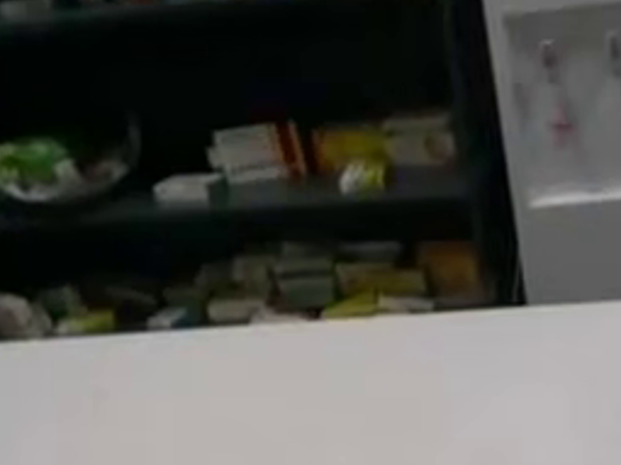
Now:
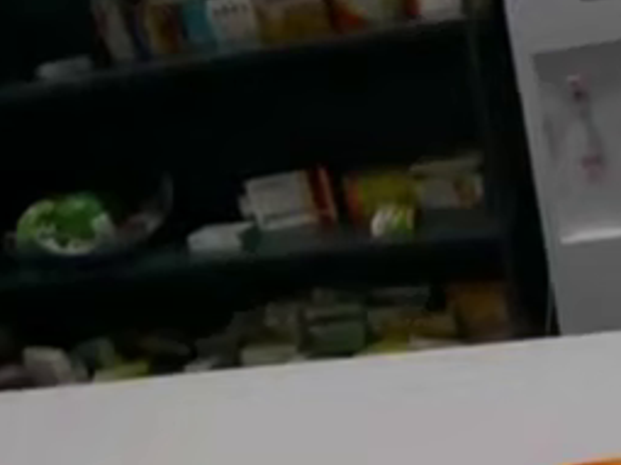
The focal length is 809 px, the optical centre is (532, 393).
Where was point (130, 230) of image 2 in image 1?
[95, 177]
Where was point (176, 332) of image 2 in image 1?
[143, 280]
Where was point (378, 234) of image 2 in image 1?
[347, 191]
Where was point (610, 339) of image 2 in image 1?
[553, 313]
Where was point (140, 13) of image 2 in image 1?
out of view
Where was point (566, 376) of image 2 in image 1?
[510, 346]
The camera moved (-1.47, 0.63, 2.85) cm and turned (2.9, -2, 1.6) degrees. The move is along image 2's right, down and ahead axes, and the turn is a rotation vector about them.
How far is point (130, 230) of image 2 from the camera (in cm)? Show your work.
Match in image 1: (95, 177)
Lens distortion: small
Corrected for the turn = (95, 177) rotated by (-2.9, 2, -1.6) degrees = (131, 235)
Shift in y = 235 − 230 = 5 px, too small to triangulate
Depth ≈ 171.5 cm
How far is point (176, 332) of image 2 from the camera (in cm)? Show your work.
Match in image 1: (143, 280)
Lens distortion: small
Corrected for the turn = (143, 280) rotated by (-2.9, 2, -1.6) degrees = (177, 333)
Shift in x = 177 − 176 = 1 px, too small to triangulate
Depth ≈ 199.7 cm
